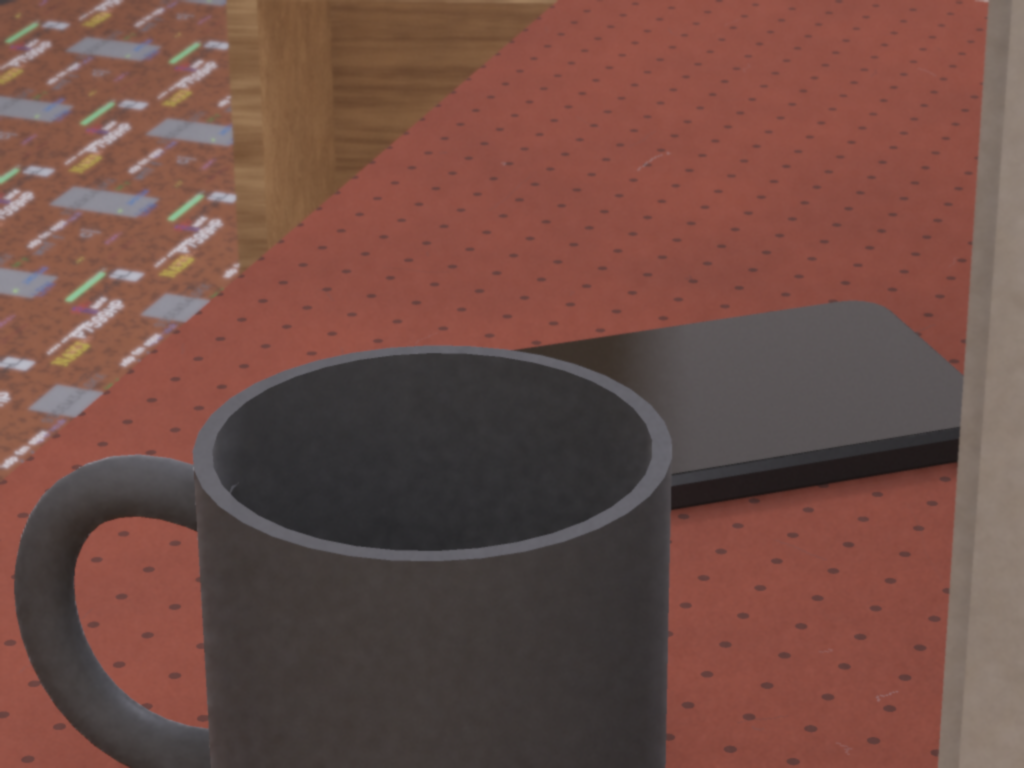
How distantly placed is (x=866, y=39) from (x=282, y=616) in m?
0.492

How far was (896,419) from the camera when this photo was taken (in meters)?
0.636

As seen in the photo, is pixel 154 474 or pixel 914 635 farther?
pixel 914 635

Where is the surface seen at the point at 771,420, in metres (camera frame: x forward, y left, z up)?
(0.636, -0.055, -0.008)

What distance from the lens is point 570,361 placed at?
0.663 meters

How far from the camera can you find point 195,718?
54.4cm

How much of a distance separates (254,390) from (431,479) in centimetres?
3.9

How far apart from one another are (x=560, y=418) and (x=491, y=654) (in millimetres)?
64

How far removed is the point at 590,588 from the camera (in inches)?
17.11

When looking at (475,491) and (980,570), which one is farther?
(475,491)

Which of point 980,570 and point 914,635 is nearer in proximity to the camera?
point 980,570

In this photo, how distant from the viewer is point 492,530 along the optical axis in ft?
1.638

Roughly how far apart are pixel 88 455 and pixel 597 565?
0.761 ft

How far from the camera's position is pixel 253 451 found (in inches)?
18.70

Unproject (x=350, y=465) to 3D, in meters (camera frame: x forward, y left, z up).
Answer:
(0.491, 0.027, -0.013)

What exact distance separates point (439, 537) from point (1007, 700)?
197 millimetres

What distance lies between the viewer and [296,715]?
441 mm

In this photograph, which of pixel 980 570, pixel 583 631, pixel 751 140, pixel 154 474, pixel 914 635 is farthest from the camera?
pixel 751 140

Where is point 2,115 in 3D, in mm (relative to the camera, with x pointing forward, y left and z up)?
(3075, 527, 278)

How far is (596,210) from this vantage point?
2.512 feet

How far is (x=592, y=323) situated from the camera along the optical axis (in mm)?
702

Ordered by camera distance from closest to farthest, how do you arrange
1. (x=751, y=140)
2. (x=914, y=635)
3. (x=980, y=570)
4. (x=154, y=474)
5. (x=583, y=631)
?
(x=980, y=570), (x=583, y=631), (x=154, y=474), (x=914, y=635), (x=751, y=140)

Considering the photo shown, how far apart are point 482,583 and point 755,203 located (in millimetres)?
359
